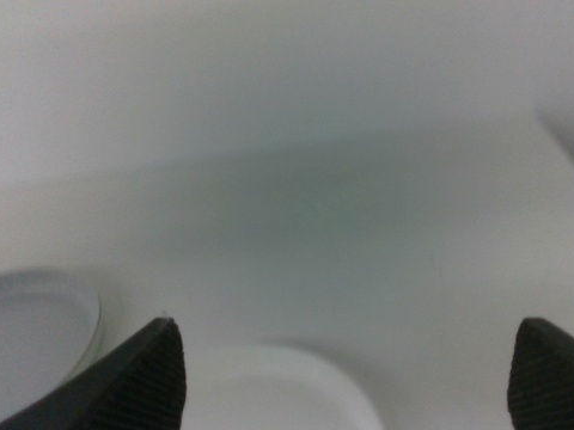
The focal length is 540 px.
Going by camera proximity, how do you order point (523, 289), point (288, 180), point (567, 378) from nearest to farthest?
point (567, 378) < point (523, 289) < point (288, 180)

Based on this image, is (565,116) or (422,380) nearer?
(422,380)

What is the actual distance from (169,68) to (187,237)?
21.0 cm

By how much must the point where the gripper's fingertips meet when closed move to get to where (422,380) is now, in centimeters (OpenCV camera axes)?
(7.5, 7.6, 23.0)

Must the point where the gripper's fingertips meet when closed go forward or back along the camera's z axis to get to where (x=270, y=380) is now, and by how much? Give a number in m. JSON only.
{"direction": "forward", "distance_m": 0.250}

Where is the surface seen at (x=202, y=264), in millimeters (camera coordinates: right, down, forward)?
(-73, 43, 478)

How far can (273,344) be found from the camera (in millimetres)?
392

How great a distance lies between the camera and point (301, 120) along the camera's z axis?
643 mm

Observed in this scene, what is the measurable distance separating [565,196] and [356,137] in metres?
0.221

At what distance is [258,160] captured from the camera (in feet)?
1.943

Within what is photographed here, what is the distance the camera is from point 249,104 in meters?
0.634

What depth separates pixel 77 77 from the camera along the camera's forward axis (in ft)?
2.040

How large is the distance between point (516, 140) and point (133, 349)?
51.5 cm

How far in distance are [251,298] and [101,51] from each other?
342mm

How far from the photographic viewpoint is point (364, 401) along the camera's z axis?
34.4 centimetres

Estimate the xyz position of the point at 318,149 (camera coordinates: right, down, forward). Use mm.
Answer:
(35, -71, 588)

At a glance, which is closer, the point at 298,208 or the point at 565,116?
the point at 298,208

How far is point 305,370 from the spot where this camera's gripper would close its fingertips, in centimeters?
26.2

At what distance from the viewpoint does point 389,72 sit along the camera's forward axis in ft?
1.971

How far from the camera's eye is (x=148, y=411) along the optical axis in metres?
0.100

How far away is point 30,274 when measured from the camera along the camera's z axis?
499 millimetres

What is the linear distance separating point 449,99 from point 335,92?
0.132m

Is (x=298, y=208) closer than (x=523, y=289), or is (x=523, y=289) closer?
(x=523, y=289)

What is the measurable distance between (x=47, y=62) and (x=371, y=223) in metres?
0.403

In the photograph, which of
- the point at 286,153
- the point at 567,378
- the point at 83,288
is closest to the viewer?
the point at 567,378

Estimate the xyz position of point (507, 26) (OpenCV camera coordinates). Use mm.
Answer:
(233, -199, 563)

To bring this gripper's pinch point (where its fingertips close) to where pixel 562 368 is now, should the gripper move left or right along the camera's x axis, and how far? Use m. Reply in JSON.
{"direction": "right", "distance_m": 0.035}
